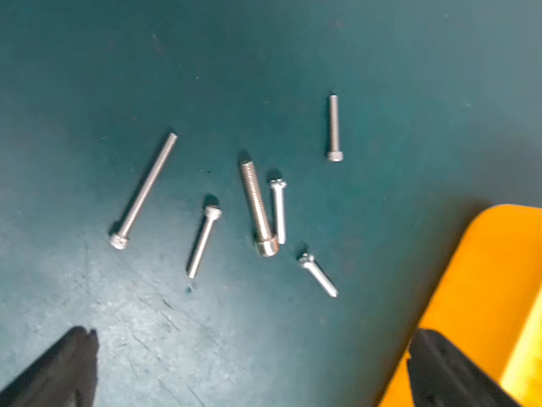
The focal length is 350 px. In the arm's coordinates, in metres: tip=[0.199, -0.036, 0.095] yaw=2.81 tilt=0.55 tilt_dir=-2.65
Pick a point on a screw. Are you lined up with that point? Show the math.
Screw: pixel (120, 237)
Spot straight below the gripper: (188, 248)
Offset right in the image ≈ -0.031 m
Offset up in the image ≈ 0.010 m
Image right, in the arm's axes = (cos(yaw), sin(yaw)) = (cos(2.81), sin(2.81)) = (-0.946, 0.326)
Image up, in the arm's axes = (-sin(yaw), cos(yaw)) = (-0.326, -0.946)
Move = offset right * image right + offset up * image up = -0.031 * (-0.946, 0.326) + 0.010 * (-0.326, -0.946) = (0.026, -0.020) m
Goal = tip + move = (0.199, -0.036) + (0.026, -0.020) = (0.225, -0.056) m
Distance to move = sqrt(0.026^2 + (-0.020)^2) = 0.033 m
Lined up (within 0.02 m)? 0.033 >= 0.02, so no
